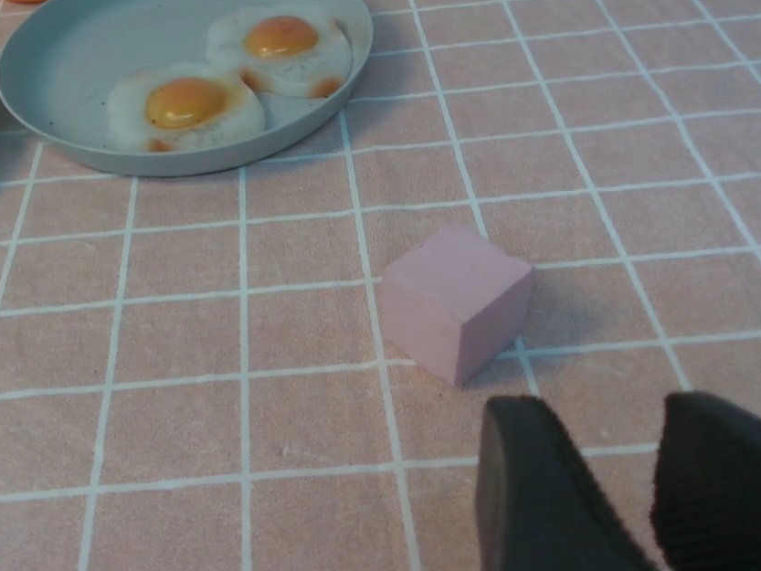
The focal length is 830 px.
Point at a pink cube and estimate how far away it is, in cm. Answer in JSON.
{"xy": [454, 302], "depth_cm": 25.2}
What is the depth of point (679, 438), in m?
0.11
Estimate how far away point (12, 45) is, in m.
0.43
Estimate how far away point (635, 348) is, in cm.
27.7
